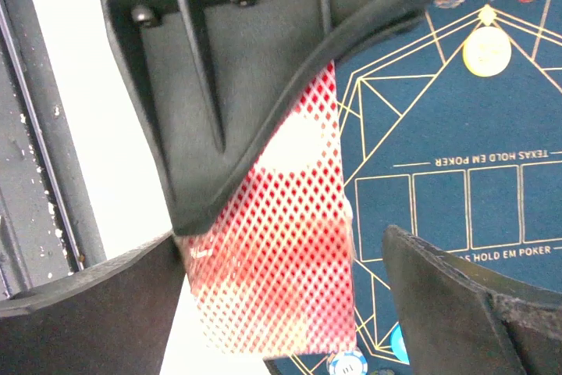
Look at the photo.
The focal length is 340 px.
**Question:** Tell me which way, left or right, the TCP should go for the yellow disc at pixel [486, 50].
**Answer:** To line up with the yellow disc at pixel [486, 50], the gripper must shift right.

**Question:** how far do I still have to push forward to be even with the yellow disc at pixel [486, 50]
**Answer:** For the fingertips to be even with the yellow disc at pixel [486, 50], the arm must advance 26.2 cm.

